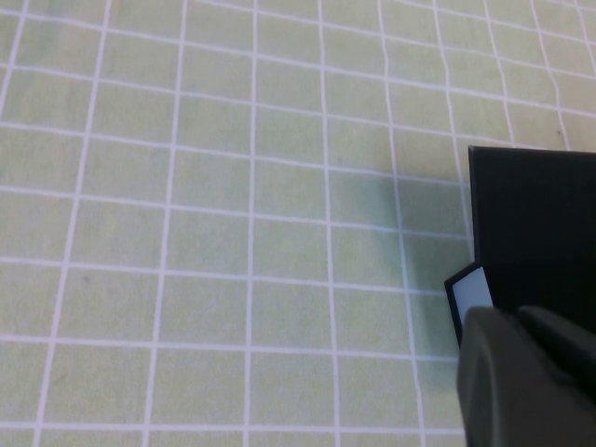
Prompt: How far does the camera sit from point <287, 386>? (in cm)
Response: about 29.7 centimeters

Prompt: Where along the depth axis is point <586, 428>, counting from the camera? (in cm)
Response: about 7.2 centimeters

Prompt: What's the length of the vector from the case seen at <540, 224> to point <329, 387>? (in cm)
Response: about 14.9 centimeters

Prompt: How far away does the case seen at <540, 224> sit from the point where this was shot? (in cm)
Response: about 31.7 centimeters

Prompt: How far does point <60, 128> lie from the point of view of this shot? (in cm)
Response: about 32.7 centimeters

